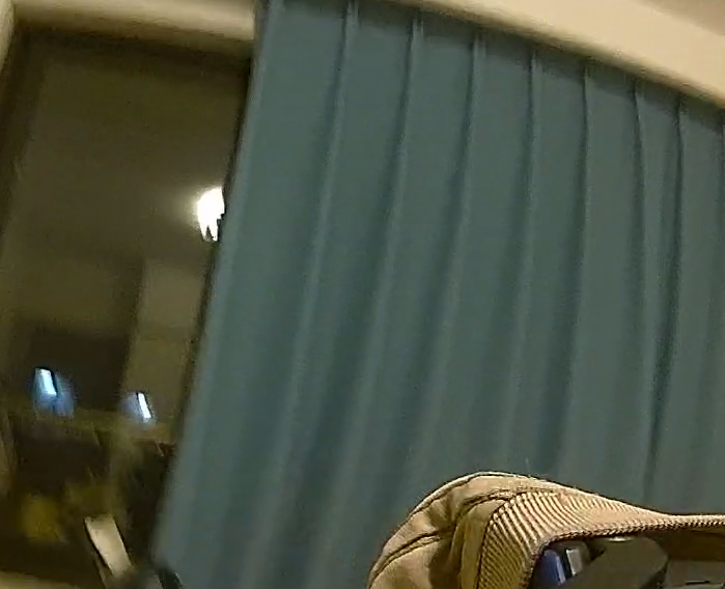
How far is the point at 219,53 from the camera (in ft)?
6.511

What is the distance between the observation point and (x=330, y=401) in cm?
168.5

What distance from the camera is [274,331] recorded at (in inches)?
65.19

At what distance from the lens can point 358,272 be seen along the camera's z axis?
1745mm

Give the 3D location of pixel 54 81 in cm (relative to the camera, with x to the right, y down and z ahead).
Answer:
(-81.7, -58.7, 191.3)

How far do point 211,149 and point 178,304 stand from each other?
0.423m

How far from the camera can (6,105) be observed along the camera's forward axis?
185.2 centimetres

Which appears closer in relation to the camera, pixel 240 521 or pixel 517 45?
pixel 240 521

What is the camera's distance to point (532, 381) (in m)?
1.811

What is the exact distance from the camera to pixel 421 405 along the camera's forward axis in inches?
67.87

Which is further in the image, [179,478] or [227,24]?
[227,24]

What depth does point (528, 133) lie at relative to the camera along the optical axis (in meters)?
1.934

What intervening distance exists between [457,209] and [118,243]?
33.34 inches

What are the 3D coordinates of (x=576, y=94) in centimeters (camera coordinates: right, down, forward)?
(59.8, -53.2, 200.2)

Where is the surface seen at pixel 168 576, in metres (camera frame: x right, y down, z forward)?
(-0.322, 0.492, 1.246)

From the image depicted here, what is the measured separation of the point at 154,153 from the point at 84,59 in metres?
0.349

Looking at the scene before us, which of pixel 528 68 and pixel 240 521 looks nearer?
pixel 240 521

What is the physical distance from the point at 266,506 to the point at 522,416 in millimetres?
636

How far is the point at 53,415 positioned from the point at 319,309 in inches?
27.75

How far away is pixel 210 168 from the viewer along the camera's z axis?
196.5 centimetres

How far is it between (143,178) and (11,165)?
354mm
